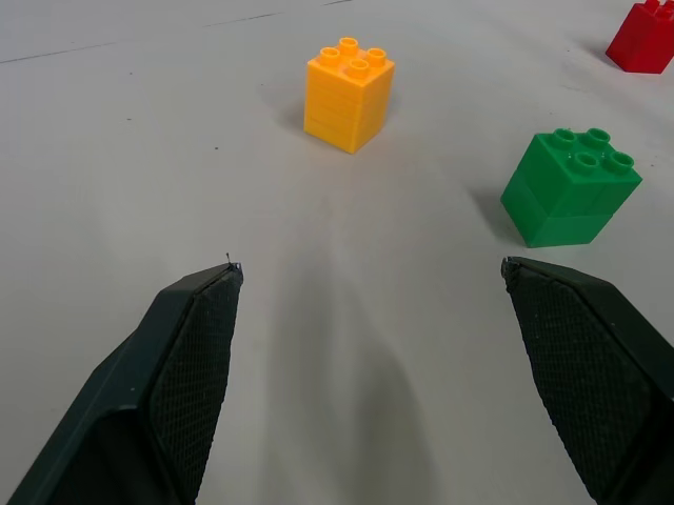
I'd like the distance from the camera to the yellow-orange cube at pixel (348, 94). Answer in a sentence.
From the lens, the yellow-orange cube at pixel (348, 94) is about 189 mm away.
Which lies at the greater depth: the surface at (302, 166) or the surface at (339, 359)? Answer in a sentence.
Of the two, the surface at (302, 166) and the surface at (339, 359), the farther is the surface at (302, 166).
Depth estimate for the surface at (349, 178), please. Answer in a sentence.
The camera's distance to the surface at (349, 178) comes out to 204 mm.
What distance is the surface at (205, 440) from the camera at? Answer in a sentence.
Measured from the camera, the surface at (205, 440) is 73 mm away.
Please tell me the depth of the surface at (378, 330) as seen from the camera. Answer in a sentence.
The surface at (378, 330) lies at roughly 150 mm from the camera.
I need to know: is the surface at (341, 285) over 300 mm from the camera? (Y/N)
N.
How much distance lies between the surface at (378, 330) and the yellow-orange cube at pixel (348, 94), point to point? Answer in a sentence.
The surface at (378, 330) and the yellow-orange cube at pixel (348, 94) sit about 109 mm from each other.
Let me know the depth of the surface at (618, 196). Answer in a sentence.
The distance from the camera to the surface at (618, 196) is 167 mm.
